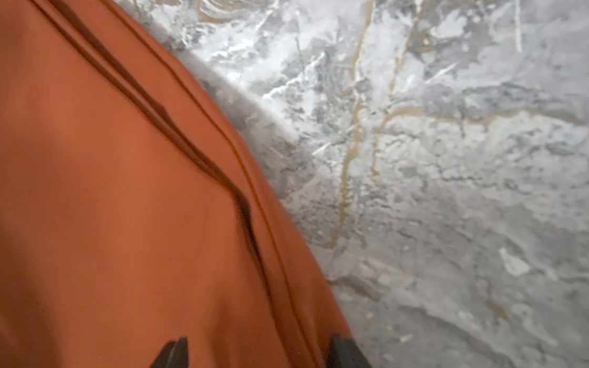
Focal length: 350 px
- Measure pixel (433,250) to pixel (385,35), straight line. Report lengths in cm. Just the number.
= 5.9
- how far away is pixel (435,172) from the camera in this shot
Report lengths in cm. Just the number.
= 10.1
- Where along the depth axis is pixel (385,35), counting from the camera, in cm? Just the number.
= 10.4
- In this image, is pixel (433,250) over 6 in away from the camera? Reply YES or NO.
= NO
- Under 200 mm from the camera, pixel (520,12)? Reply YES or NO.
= YES
